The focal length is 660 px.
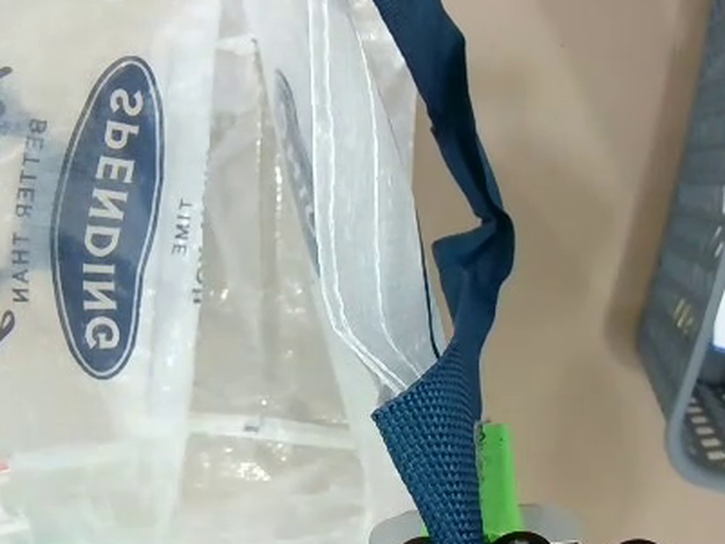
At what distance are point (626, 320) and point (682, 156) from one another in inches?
3.73

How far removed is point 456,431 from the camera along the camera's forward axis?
0.106 meters

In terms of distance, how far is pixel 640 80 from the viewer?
0.330 m

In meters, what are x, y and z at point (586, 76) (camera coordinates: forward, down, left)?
(0.337, -0.108, -0.122)

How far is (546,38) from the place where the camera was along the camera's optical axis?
0.340 m

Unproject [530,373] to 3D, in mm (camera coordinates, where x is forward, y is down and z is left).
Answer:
(352, 55, -93)

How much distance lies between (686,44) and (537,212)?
13.0cm

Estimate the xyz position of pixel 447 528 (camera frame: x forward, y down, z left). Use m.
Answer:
(0.099, 0.041, -0.014)

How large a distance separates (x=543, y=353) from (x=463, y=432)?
257 millimetres

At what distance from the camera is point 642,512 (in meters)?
0.342

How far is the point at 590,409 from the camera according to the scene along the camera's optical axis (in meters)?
0.346

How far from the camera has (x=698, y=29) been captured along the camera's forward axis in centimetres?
32.0

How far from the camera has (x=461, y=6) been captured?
34.9cm

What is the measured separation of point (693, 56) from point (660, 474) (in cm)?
23.6

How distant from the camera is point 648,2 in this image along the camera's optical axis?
1.070 ft

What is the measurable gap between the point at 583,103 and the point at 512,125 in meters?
0.041

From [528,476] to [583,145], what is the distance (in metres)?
0.187

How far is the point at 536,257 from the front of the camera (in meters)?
0.349
